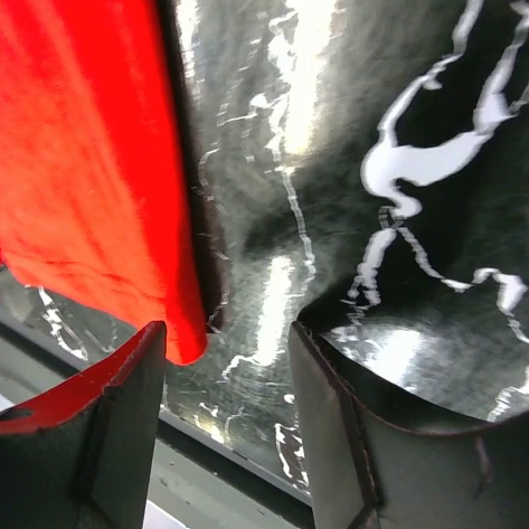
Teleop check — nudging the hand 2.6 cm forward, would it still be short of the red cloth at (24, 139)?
yep

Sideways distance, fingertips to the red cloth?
left by 7.5 cm

